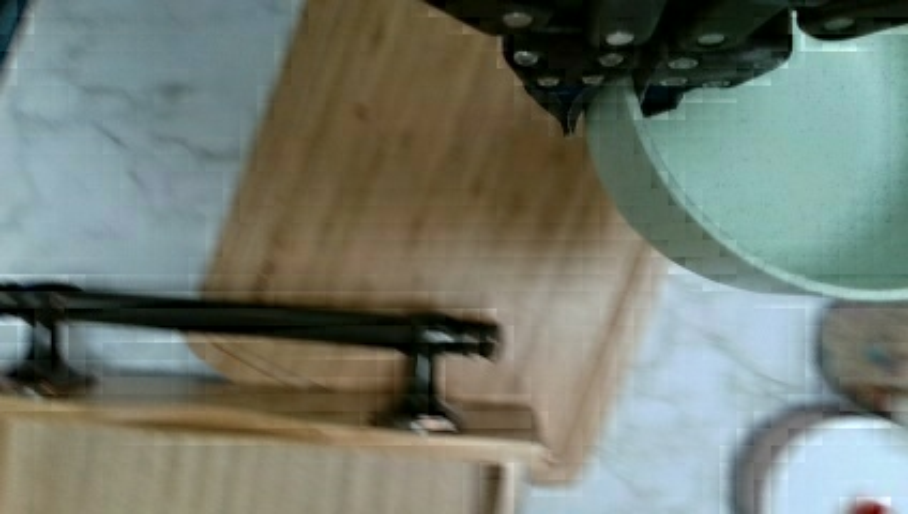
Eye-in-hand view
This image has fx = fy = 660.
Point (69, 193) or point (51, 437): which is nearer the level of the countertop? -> point (69, 193)
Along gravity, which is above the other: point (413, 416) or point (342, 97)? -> point (413, 416)
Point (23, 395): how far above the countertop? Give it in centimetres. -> 10.5 cm
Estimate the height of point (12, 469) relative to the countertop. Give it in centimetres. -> 3.0 cm
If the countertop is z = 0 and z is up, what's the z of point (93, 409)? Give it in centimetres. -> 10.8 cm
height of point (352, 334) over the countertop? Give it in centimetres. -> 8.7 cm
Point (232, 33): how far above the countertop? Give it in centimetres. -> 0.0 cm
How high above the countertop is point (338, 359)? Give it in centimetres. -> 1.6 cm
